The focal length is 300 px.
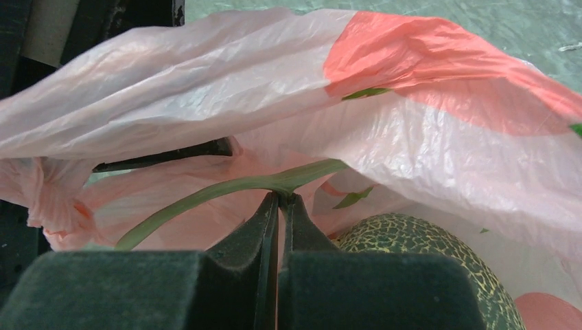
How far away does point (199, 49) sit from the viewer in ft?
0.271

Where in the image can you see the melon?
(416, 236)

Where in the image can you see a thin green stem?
(226,190)

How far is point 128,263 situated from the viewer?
0.107 feet

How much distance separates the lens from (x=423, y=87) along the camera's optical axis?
99mm

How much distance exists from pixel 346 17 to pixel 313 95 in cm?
2.9

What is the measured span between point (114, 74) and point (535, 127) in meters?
0.128

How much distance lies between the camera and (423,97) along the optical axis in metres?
0.099

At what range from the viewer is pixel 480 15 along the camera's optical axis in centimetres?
30.8

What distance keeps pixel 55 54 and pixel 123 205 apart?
0.078 m

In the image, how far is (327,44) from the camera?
8.7 cm

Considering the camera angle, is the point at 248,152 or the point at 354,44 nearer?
the point at 354,44

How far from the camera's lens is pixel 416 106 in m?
0.099

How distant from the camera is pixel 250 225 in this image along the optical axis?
10.1 cm

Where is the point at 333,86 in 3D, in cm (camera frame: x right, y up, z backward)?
(1.0, 2.1, -8.3)

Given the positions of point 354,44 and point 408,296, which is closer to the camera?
point 408,296

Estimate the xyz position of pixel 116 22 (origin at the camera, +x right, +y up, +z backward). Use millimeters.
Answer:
(-48, 38, -79)

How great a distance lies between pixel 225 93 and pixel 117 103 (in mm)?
29

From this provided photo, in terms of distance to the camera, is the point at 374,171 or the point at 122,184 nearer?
the point at 374,171
